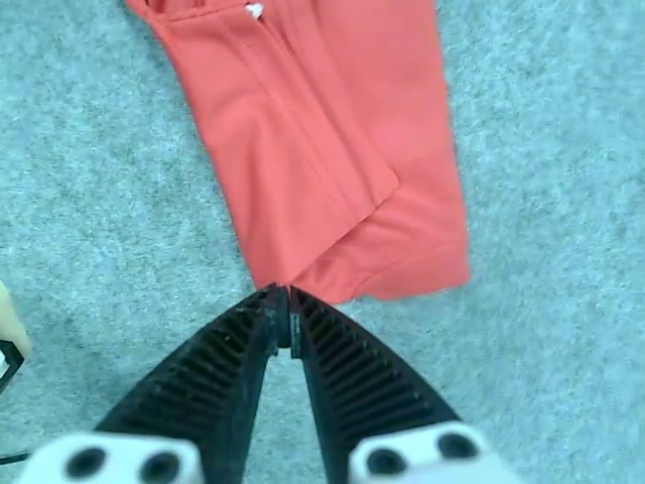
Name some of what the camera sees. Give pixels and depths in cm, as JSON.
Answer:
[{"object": "red shirt", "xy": [323, 151], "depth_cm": 22.8}]

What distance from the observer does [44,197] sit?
0.739 ft

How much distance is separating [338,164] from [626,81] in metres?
0.162

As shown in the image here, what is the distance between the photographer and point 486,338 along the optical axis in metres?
0.296

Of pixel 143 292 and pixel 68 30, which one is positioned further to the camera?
pixel 143 292

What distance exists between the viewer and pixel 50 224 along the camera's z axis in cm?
23.1

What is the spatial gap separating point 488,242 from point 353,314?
9.0cm

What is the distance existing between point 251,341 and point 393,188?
0.494 ft

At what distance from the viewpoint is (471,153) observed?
0.811 feet

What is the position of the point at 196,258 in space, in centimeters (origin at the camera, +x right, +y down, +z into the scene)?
(-6.6, 1.2, 24.9)

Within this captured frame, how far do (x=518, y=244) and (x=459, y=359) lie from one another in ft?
0.278

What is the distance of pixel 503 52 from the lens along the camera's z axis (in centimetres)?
22.9

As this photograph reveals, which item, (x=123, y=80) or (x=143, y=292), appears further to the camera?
(x=143, y=292)

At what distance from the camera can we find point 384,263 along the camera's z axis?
25.2cm

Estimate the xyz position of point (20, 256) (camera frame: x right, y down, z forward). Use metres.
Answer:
(-0.151, 0.010, 0.235)

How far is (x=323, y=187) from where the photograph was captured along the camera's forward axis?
0.759ft

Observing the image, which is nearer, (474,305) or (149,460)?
(149,460)

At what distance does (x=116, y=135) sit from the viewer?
0.219 m
